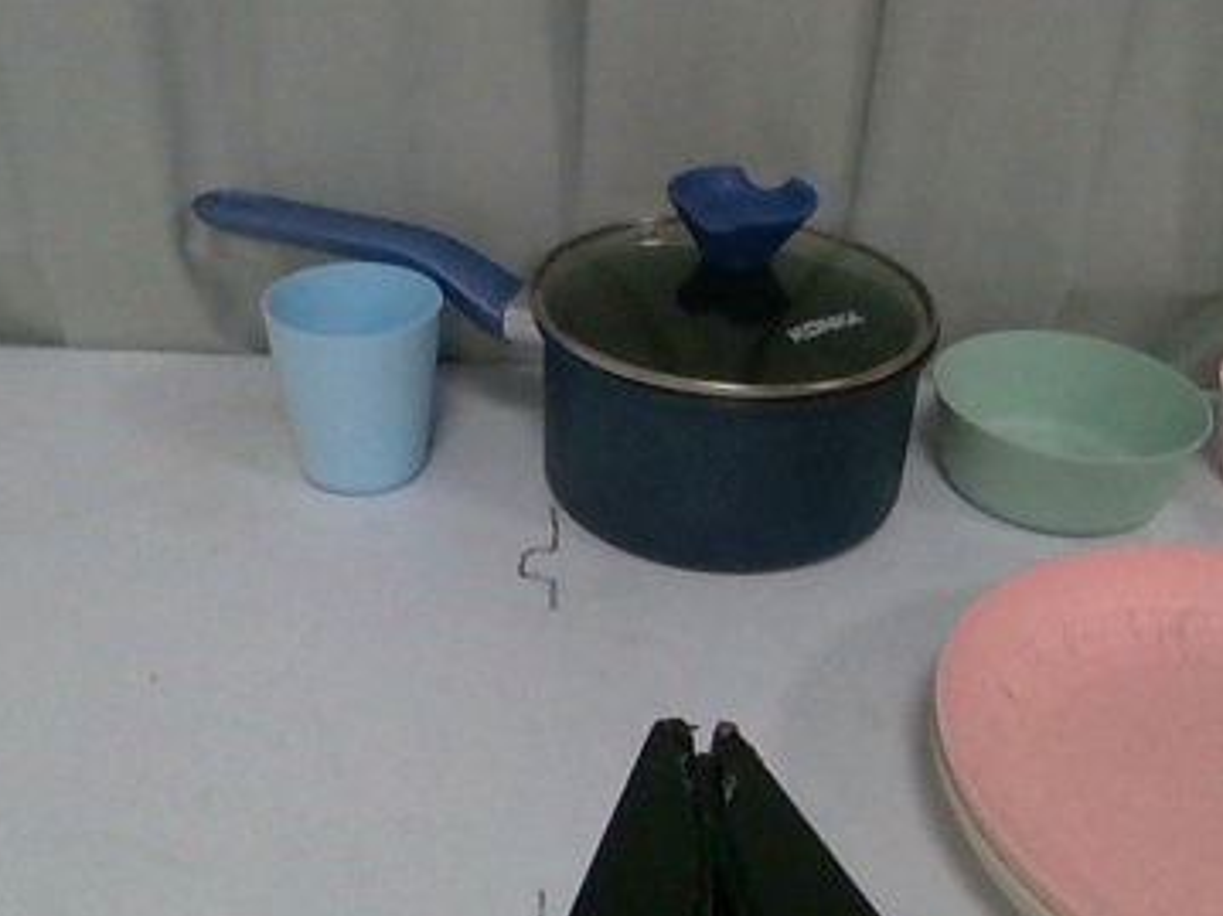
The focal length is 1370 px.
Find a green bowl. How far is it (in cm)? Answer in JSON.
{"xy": [1064, 406], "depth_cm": 65.5}
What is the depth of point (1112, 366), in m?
0.65
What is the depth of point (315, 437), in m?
0.59
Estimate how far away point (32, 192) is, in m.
0.64
